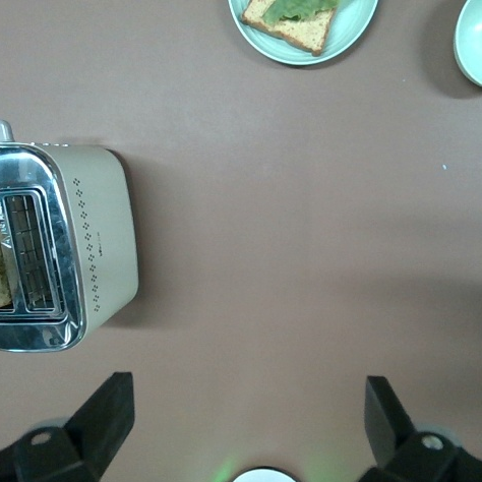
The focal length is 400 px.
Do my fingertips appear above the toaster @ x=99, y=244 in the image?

no

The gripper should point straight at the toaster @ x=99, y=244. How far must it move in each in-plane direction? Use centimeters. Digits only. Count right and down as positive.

[-21.4, -3.7]

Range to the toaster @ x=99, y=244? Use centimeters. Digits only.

50.1

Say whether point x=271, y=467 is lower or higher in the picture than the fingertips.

lower

